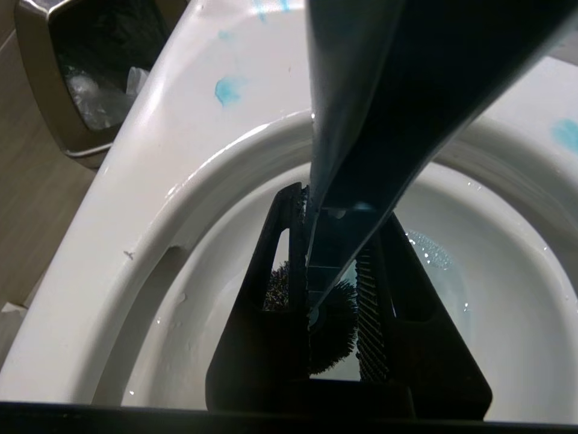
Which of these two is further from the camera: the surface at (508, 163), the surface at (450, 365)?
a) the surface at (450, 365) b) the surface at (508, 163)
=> b) the surface at (508, 163)
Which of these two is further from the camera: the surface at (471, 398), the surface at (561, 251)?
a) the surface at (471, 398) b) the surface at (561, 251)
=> b) the surface at (561, 251)
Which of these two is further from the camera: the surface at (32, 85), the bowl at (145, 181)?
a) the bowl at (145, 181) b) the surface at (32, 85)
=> b) the surface at (32, 85)
